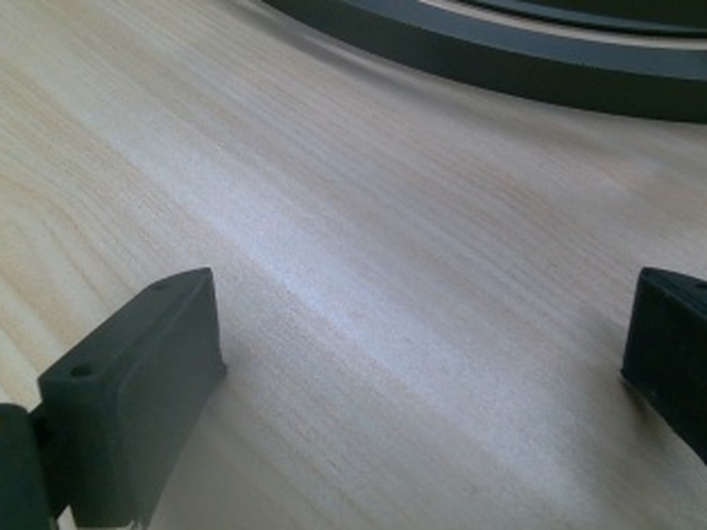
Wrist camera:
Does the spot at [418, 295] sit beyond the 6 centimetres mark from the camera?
Yes
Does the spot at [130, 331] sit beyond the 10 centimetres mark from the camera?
No
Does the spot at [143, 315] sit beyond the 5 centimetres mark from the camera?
Yes
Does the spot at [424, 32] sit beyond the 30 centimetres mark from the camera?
No
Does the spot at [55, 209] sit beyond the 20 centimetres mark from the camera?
No
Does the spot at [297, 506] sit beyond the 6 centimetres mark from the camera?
Yes
